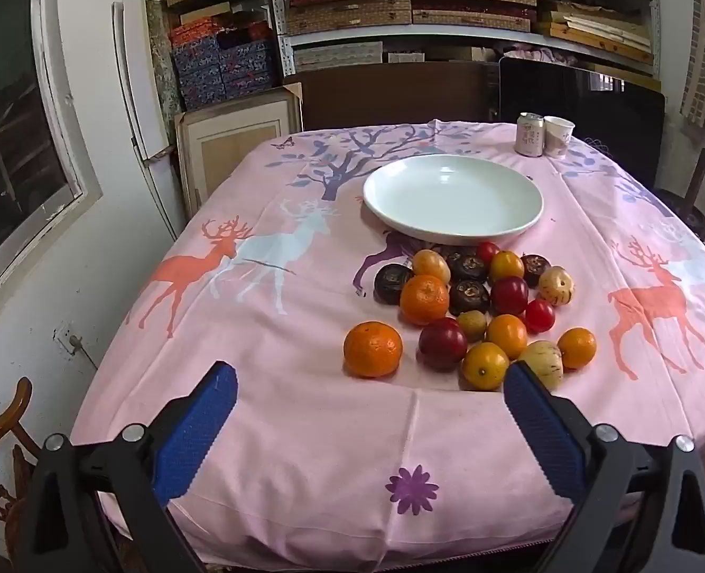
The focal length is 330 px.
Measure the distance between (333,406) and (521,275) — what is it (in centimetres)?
22.1

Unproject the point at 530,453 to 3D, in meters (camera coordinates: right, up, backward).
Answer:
(0.119, -0.115, -0.176)

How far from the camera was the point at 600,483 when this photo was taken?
0.138ft

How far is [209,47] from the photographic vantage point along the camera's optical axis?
3.777 ft

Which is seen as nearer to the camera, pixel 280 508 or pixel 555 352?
pixel 280 508

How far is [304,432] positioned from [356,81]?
137.3 centimetres

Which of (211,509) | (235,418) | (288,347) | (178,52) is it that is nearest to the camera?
(211,509)

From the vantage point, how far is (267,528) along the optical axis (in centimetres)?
16.9

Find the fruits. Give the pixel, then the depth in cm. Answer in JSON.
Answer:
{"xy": [471, 312], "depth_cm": 27.1}

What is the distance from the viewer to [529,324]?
0.873ft

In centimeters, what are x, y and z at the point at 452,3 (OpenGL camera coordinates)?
(40.3, 118.5, -93.0)

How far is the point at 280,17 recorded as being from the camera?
3.322 feet

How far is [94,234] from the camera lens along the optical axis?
0.968 meters

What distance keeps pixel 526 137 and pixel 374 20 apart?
93.6 cm

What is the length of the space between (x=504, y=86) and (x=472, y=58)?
0.677 ft

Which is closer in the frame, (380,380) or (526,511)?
(526,511)

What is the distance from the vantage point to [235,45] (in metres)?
1.208

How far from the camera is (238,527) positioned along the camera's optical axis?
16.9 cm

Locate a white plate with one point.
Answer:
[453,233]
